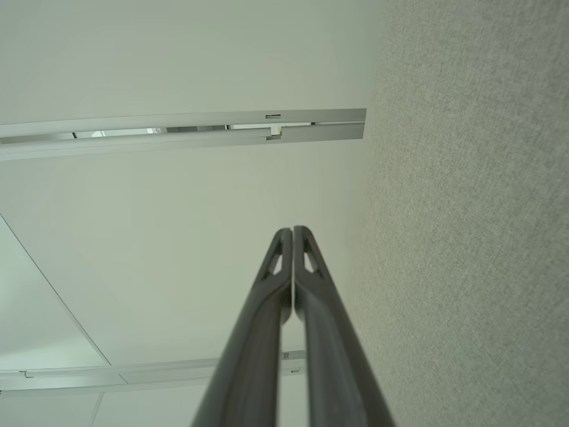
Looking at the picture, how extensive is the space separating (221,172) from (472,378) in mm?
669

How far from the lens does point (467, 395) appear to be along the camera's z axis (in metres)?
0.198

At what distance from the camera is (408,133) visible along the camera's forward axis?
25.7cm

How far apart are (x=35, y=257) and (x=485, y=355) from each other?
113.1 centimetres

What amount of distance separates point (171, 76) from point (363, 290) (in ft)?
1.890

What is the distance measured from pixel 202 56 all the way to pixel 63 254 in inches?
28.53

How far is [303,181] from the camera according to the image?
0.785 m

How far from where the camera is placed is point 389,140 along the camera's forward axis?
0.980 ft

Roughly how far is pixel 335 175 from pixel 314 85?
0.237 m

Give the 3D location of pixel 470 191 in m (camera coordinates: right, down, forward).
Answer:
(0.117, -0.014, 0.183)

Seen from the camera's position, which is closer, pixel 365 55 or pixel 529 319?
pixel 529 319

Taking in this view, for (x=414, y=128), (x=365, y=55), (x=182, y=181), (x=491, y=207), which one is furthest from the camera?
(x=182, y=181)

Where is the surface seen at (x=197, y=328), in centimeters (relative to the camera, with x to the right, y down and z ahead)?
(-33.3, 43.9, 111.4)

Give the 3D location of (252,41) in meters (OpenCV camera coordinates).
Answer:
(-0.066, -0.353, 0.592)

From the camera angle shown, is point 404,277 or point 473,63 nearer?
point 473,63

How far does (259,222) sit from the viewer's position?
85.6 cm

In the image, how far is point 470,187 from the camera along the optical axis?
0.601ft

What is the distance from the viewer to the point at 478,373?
0.187m

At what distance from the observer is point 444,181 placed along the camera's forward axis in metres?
0.208

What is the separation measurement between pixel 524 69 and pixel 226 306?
1.056 meters

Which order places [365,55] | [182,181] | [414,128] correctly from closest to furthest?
1. [414,128]
2. [365,55]
3. [182,181]

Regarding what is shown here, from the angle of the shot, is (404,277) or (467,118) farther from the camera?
(404,277)

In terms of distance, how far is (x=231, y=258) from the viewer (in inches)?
36.66
